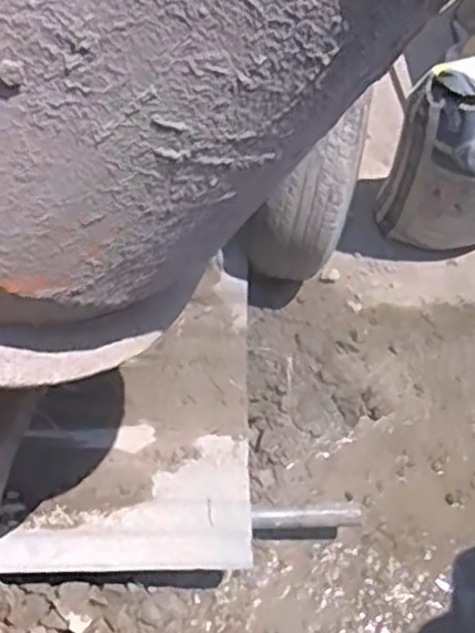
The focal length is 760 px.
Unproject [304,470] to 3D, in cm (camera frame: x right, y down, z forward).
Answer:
(14.5, 33.2, 160.8)

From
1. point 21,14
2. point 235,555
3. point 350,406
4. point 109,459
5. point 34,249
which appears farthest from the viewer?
point 350,406

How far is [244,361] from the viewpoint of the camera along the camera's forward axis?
5.622ft

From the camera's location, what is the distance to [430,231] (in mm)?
1855

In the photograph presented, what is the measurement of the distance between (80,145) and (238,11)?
14.2 cm

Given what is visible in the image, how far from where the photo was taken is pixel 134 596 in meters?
1.414

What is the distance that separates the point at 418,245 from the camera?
6.227 feet

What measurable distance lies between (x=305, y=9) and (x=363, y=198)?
1.508 metres

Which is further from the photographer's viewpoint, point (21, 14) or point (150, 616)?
point (150, 616)

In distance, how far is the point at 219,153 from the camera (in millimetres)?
634

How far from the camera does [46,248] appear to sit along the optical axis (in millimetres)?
626

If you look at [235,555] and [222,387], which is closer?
[235,555]

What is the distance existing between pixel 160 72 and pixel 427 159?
1275mm

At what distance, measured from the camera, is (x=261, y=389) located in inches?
66.52

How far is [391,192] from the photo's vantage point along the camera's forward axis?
190.5 cm

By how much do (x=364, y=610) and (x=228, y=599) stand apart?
0.892 feet

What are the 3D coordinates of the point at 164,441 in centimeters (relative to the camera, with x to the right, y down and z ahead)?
(-15.2, 26.3, 156.6)

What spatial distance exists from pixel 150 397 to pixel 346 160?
0.631 metres

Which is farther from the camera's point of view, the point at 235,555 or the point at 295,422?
the point at 295,422

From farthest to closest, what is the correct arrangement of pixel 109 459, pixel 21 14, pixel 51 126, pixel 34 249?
pixel 109 459 > pixel 34 249 > pixel 51 126 > pixel 21 14

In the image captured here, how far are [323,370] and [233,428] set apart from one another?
10.99 inches

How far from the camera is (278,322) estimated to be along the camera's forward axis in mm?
1790

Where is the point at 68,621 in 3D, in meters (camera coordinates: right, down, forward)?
(-0.320, 0.574, 1.371)
